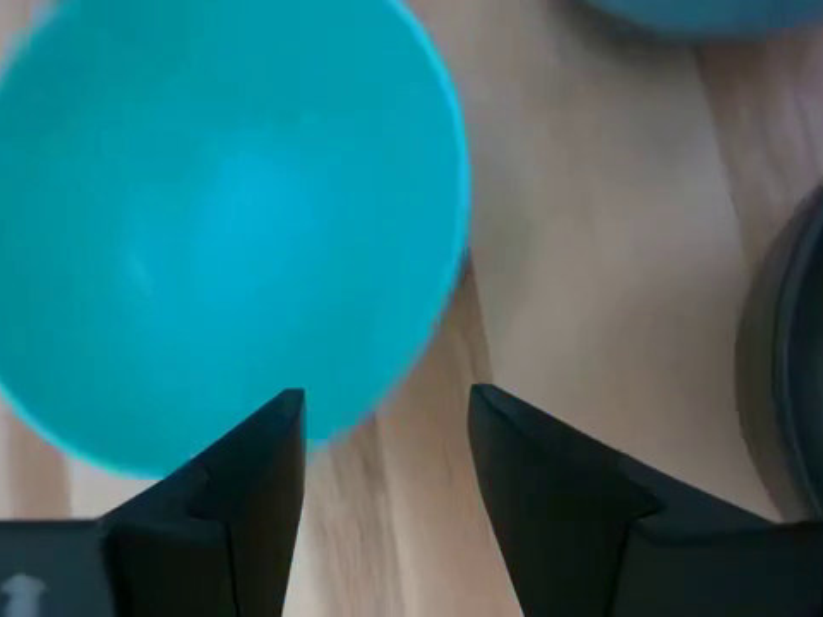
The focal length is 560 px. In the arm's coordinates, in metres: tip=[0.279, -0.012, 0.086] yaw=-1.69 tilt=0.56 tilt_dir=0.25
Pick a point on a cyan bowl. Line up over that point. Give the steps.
Cyan bowl: pixel (208, 223)
Where the gripper would land: (419, 410)
Error right in the picture ~ -0.077 m
Error up in the picture ~ 0.070 m
Picture right, in the arm's axes = (cos(yaw), sin(yaw)) = (cos(-1.69), sin(-1.69)) = (-0.119, -0.993)
Picture up, in the arm's axes = (-sin(yaw), cos(yaw)) = (0.993, -0.119)
Move = error right * picture right + error up * picture up = -0.077 * (-0.119, -0.993) + 0.070 * (0.993, -0.119) = (0.079, 0.068) m
New position = tip + move = (0.279, -0.012) + (0.079, 0.068) = (0.358, 0.056) m
Length of the move = sqrt(0.079**2 + 0.068**2) = 0.104 m
Lined up already (within 0.02 m)? 0.104 >= 0.02, so no
